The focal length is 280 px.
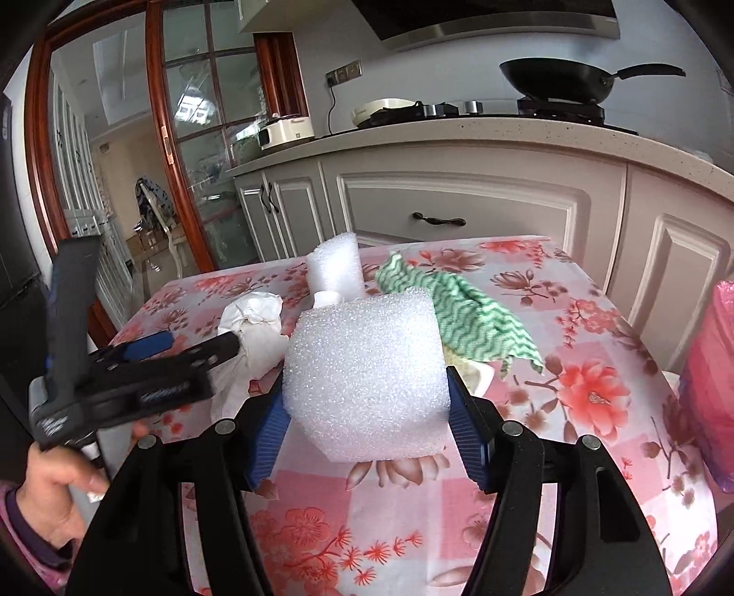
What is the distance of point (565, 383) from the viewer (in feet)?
0.61

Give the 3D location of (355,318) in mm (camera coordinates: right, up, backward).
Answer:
(-6, -7, -125)

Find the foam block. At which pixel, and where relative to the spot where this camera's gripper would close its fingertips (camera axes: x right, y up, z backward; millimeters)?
[367,367], offset (-2, 12, 21)

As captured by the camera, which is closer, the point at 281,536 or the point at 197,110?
the point at 281,536

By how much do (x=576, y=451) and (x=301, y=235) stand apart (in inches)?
41.50

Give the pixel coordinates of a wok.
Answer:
(555,80)

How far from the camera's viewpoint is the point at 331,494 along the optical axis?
15.3 cm

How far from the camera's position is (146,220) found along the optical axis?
207.8 centimetres

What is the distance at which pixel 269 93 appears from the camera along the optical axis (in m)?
1.26

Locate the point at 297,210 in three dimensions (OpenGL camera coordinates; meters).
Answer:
(-0.254, 0.330, -0.946)

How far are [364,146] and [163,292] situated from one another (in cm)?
56.8

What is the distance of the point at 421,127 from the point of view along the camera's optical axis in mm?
444

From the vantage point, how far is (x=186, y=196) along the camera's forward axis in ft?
3.82

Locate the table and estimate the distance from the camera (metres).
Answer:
(594, 398), 0.164 metres

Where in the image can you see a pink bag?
[707, 367]

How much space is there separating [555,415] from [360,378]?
0.16 metres

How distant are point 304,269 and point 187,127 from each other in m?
1.39

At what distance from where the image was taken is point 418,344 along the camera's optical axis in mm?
111

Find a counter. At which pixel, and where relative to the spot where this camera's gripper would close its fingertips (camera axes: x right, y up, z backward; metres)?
(459, 131), offset (0.153, 0.330, -0.272)

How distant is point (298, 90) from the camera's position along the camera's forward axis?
1293mm

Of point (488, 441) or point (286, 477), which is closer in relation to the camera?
point (488, 441)

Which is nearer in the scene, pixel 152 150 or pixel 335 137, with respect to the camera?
pixel 335 137
